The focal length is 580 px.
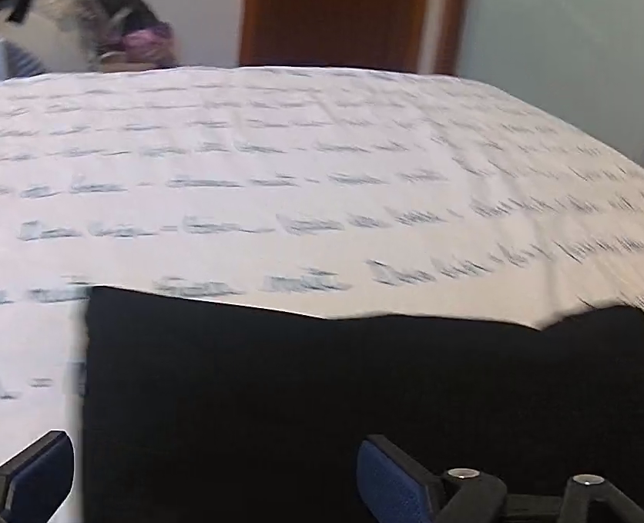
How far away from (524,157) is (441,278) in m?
0.289

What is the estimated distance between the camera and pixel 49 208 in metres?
0.340

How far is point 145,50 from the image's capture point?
2007 mm

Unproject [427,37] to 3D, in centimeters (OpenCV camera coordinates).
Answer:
(53.6, -107.0, 258.6)

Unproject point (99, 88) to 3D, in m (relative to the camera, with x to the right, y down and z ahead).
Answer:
(-0.245, -0.202, 0.597)

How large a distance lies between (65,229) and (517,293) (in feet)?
0.899

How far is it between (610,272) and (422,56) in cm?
247.2

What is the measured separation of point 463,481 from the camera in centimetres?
9.7

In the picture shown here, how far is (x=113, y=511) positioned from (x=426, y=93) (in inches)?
26.77

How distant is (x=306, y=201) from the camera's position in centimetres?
39.8

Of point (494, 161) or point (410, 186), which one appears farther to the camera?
point (494, 161)

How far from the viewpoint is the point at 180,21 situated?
2310 mm

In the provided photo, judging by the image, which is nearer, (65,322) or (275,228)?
(65,322)

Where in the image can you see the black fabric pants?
(381, 407)

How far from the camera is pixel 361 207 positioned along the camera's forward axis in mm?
403

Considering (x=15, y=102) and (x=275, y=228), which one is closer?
(x=275, y=228)

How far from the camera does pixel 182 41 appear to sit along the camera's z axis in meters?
2.354

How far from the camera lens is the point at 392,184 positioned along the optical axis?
445mm
